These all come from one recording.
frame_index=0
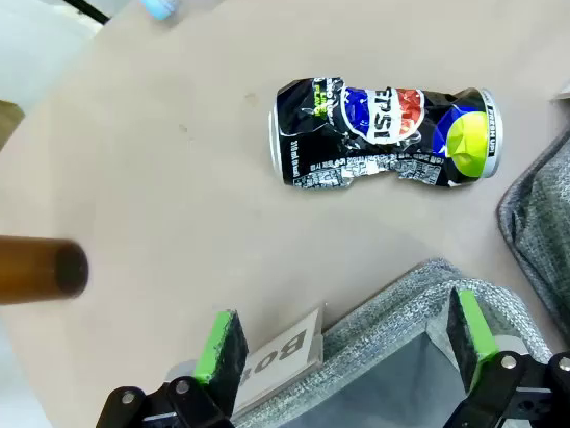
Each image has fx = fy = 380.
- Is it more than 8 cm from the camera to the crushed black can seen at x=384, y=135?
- yes
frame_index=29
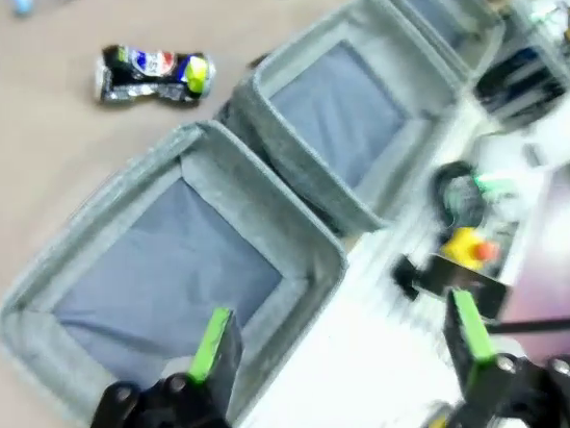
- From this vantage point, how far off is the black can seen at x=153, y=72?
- around 37.5 cm
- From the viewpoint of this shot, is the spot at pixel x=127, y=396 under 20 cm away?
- yes
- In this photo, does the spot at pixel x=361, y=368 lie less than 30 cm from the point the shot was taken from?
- no
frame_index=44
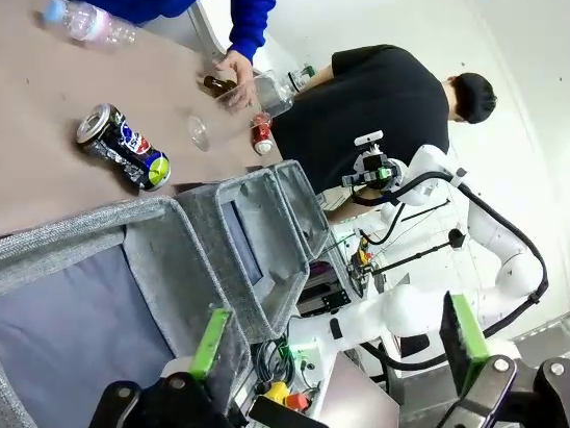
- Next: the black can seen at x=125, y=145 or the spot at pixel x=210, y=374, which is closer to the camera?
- the spot at pixel x=210, y=374
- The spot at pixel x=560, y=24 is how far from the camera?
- around 171.7 cm
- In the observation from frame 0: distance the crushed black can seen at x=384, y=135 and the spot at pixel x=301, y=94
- around 5.2 cm
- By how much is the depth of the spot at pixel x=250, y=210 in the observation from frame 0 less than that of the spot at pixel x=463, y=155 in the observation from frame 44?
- 284.3 cm
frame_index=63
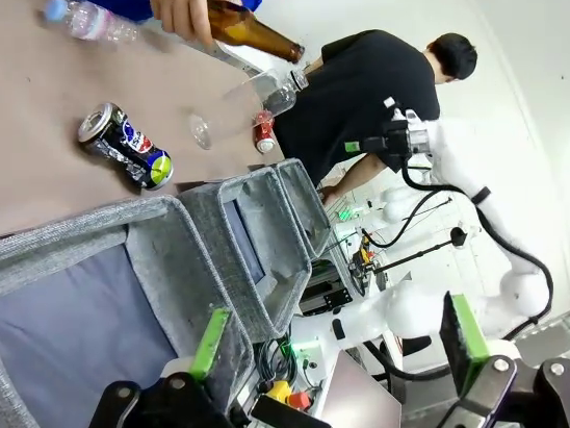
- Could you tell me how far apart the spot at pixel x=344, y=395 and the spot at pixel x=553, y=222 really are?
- around 298.6 cm
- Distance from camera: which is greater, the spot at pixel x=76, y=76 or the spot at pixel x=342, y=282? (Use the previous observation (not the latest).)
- the spot at pixel x=342, y=282
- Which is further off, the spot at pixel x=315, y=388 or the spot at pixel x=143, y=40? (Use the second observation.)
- the spot at pixel x=315, y=388
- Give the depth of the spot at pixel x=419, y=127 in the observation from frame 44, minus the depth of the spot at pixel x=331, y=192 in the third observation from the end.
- 68.0 cm
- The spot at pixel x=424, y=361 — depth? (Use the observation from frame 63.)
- around 357.5 cm
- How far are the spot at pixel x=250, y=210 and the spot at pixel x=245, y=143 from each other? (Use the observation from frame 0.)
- around 5.0 cm
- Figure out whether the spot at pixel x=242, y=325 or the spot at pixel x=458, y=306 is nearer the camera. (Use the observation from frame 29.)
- the spot at pixel x=458, y=306
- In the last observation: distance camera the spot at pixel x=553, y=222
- around 289.9 cm
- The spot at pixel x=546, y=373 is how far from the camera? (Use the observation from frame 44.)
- around 8.4 cm
